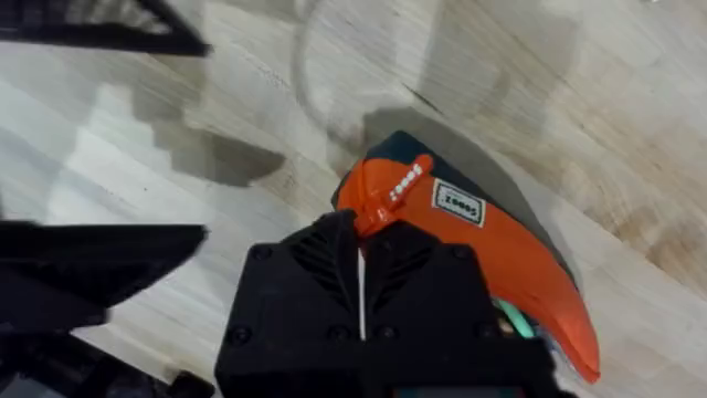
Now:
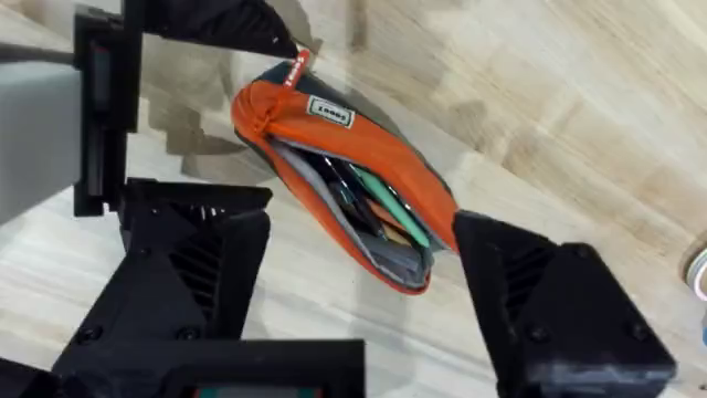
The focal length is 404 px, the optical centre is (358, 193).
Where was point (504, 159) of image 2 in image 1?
[650, 250]
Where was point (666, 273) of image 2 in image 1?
out of view
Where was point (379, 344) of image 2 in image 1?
out of view
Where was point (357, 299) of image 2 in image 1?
hidden
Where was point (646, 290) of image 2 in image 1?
out of view
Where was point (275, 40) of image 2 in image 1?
moved
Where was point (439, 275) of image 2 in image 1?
hidden
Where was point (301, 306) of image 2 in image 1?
hidden
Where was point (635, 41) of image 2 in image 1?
out of view
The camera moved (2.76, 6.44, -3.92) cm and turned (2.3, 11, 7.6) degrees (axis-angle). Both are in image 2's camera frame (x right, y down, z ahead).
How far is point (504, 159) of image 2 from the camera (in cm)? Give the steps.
Match in image 1: (650, 250)
Lens distortion: small
With the camera's turn undone = (650, 250) rotated by (-2.3, -11, -7.6) degrees = (552, 229)
Disparity in y = 229 - 159 = 70 px
Pixels from centre = 229 - 193 = 36 px
Depth = (focal length * move down - pixels from centre * move ahead) / disparity = (404 * 6.44 - 36 * (-3.92)) / 70 = (2601.76 - (-141.12)) / 70 = 2742.88 / 70 = 39.2 cm
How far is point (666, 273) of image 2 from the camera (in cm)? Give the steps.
Match in image 1: out of view, so can't triangulate
Depth by eye: about 47.2 cm
